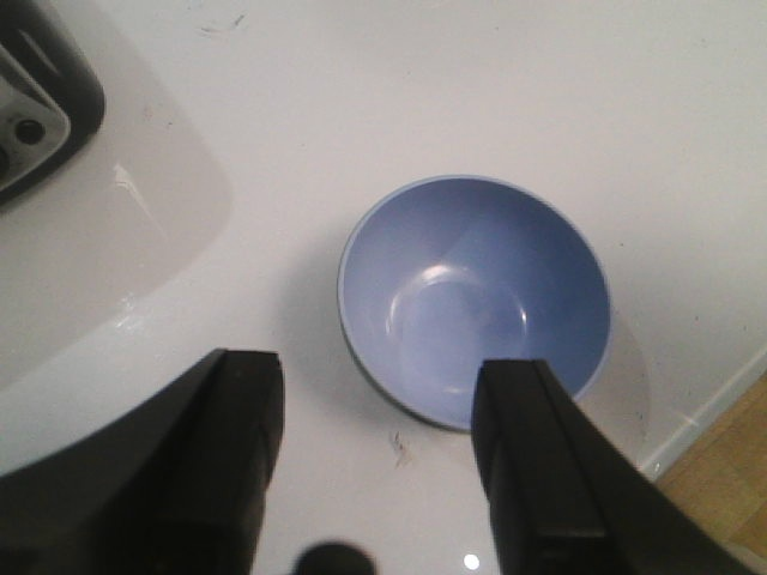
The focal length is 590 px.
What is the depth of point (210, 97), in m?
0.402
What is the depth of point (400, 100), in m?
0.404
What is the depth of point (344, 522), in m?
0.315
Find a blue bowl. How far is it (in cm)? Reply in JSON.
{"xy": [464, 272], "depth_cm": 34.2}
